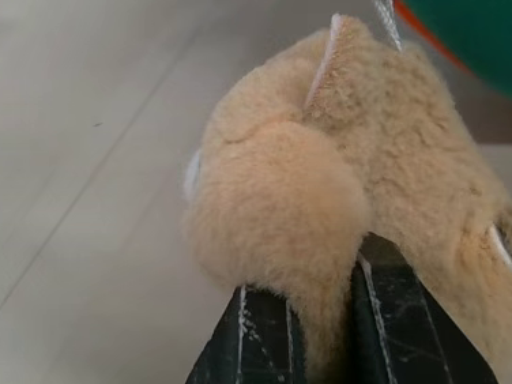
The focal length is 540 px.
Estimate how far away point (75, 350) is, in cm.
16.3
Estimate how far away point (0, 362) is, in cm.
16.9
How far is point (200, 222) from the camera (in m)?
0.083
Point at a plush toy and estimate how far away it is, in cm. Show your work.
Pixel: (373, 177)
Endpoints: (332, 20), (510, 361)
Span in the image = sqrt((510 - 332)^2 + (361 - 20)^2) = 385 px
Actual span ≈ 7.6 cm
Depth = focal length * actual span / span in the image = 540 * 7.6 / 385 = 10.7 cm
